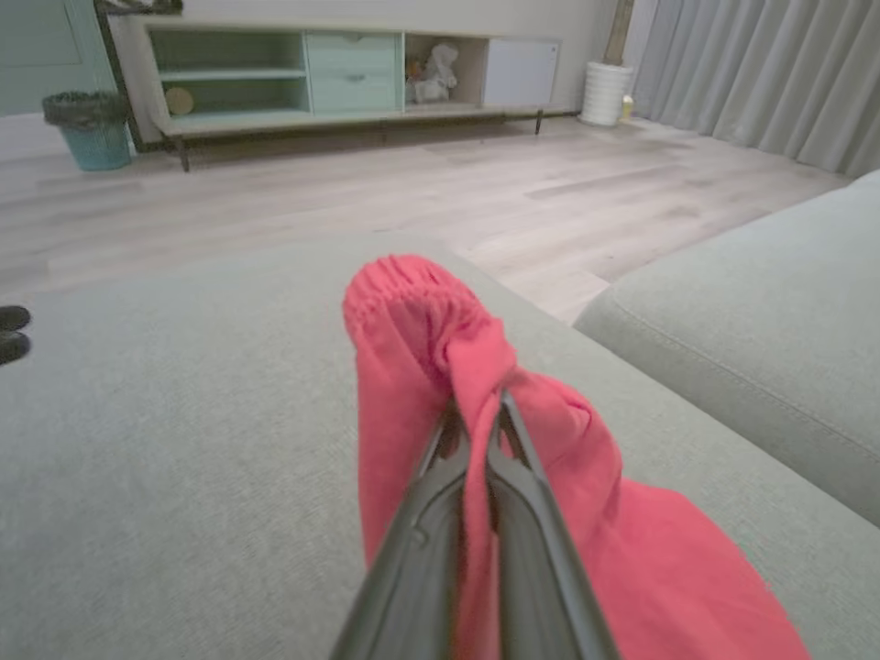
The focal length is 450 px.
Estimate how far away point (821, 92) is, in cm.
270.2
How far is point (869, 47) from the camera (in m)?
2.456
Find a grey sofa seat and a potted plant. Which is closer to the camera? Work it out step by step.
Grey sofa seat: pixel (852, 326), depth ≈ 47.0 cm
Potted plant: pixel (85, 113), depth ≈ 151.6 cm
Comparison: 47.0 < 151.6
Closer to the camera: grey sofa seat
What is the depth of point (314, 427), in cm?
27.9
